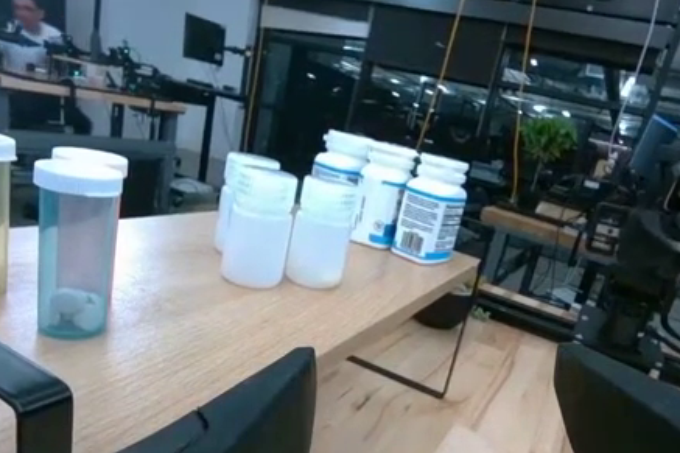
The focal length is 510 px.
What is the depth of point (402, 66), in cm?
416.1
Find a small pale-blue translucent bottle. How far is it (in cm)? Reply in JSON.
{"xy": [78, 184], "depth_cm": 16.3}
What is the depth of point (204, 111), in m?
4.26
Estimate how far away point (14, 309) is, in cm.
19.3
